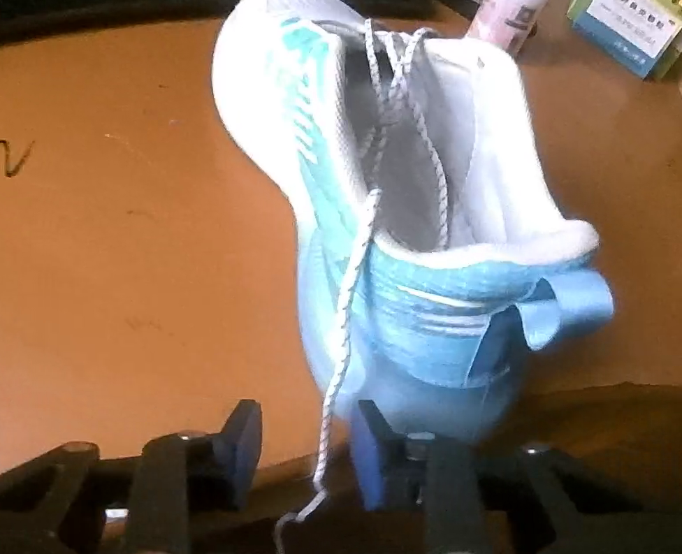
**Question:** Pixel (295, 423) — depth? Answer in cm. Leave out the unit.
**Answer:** 20.4

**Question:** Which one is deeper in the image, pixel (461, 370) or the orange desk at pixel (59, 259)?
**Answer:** orange desk at pixel (59, 259)

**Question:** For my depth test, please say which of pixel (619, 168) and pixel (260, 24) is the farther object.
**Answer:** pixel (619, 168)

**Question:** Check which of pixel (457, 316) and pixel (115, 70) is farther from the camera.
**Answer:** pixel (115, 70)

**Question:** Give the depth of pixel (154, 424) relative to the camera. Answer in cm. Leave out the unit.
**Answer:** 18.9

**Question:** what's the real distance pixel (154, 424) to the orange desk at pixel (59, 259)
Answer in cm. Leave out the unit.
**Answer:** 8.9

